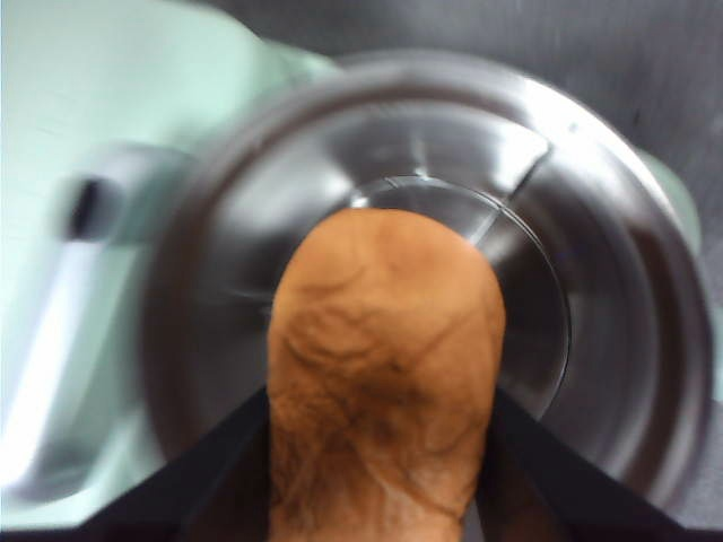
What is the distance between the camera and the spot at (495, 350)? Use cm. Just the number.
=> 9.5
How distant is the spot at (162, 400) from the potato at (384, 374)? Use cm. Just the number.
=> 9.2
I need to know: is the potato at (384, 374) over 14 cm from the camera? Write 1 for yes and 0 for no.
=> 0
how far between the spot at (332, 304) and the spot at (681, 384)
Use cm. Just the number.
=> 10.3
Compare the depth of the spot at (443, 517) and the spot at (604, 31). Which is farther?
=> spot at (604, 31)
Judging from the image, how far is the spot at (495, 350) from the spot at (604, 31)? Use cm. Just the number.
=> 23.9
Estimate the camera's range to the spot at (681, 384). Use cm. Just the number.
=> 13.7
